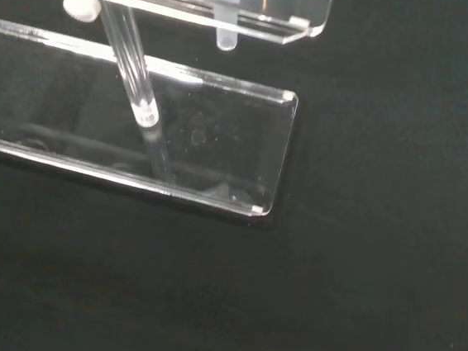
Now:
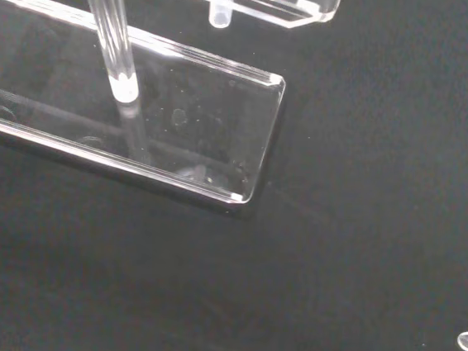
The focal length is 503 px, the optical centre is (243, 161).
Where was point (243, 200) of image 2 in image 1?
[263, 212]
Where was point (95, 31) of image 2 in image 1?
[116, 63]
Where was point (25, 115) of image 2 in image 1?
[56, 145]
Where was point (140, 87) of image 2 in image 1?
[160, 111]
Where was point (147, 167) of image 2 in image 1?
[171, 185]
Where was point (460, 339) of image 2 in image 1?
out of view
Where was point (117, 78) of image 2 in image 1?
[138, 104]
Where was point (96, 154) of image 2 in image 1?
[123, 176]
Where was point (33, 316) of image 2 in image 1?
[72, 332]
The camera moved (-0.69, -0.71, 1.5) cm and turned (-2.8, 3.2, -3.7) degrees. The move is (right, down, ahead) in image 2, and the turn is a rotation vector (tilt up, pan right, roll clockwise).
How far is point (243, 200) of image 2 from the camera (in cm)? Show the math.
Same point in image 1: (263, 212)
Lens distortion: small
Corrected for the turn = (263, 212) rotated by (2.8, -3.2, 3.7) degrees = (232, 188)
Parallax in y = 188 - 200 = -12 px
Pixels from centre = 188 - 161 = 27 px
Depth = (focal length * move down - pixels from centre * move ahead) / parallax = (503 * (-0.71) - 27 * 1.5) / (-12) = (-357.13 - 40.5) / (-12) = -397.63 / (-12) = 33.1 cm
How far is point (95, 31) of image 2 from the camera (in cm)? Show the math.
Same point in image 1: (116, 63)
Lens distortion: small
Corrected for the turn = (116, 63) rotated by (2.8, -3.2, 3.7) degrees = (92, 26)
Parallax in y = 26 - 31 = -5 px, too small to triangulate
Estimated depth: about 35.1 cm
